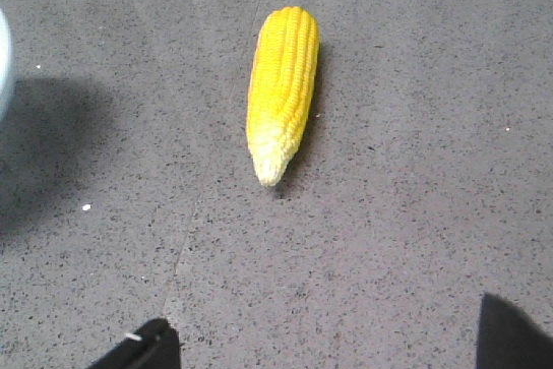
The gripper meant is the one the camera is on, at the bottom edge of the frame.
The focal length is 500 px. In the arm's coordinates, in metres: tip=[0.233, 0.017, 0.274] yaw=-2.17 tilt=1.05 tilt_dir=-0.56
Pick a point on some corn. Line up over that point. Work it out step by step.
Corn: at (281, 87)
Spot straight below the gripper: below the picture
Gap right in the picture ~ -0.043 m
Gap up in the picture ~ 0.256 m
Picture right, in the arm's axes = (cos(yaw), sin(yaw)) = (cos(-2.17), sin(-2.17)) = (-0.564, -0.826)
Picture up, in the arm's axes = (-sin(yaw), cos(yaw)) = (0.826, -0.564)
Move = gap right * picture right + gap up * picture up = -0.043 * (-0.564, -0.826) + 0.256 * (0.826, -0.564) = (0.236, -0.109) m
New position = tip + move = (0.233, 0.017) + (0.236, -0.109) = (0.469, -0.092) m
Length of the move = sqrt(0.236**2 + (-0.109)**2) = 0.260 m
Lined up already (within 0.02 m)? 0.260 >= 0.02, so no
